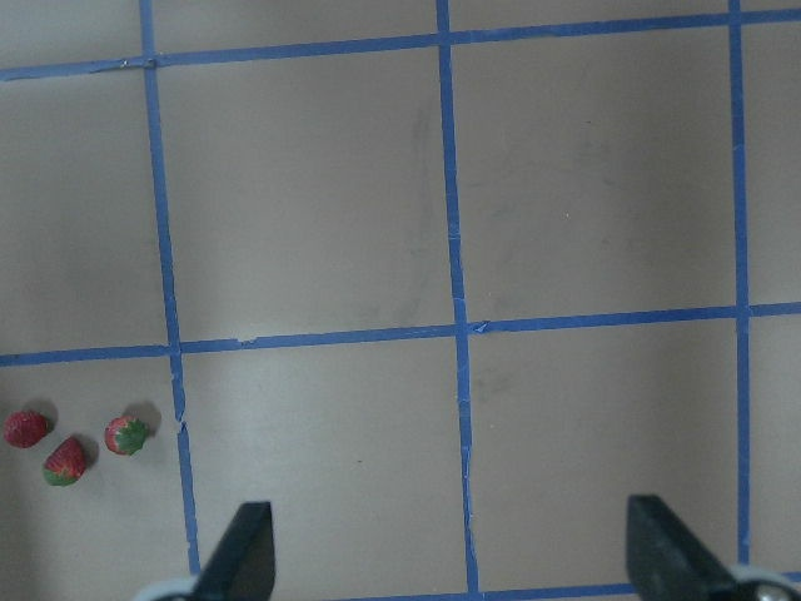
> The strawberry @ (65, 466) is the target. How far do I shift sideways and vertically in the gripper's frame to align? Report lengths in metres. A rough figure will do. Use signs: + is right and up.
[-0.29, -0.11]
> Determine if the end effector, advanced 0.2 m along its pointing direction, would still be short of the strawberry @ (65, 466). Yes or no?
yes
